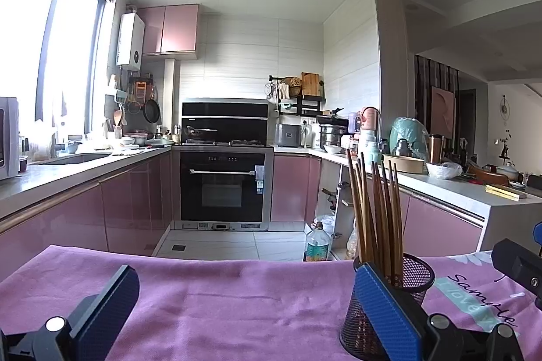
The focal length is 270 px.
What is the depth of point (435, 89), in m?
2.777
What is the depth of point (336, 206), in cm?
176.5
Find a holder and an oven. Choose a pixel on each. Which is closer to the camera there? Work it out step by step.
Holder: at (360, 340), depth ≈ 22.9 cm
Oven: at (223, 182), depth ≈ 232.2 cm
Compare the depths: 22.9 < 232.2
Closer to the camera: holder
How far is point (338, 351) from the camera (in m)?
0.241
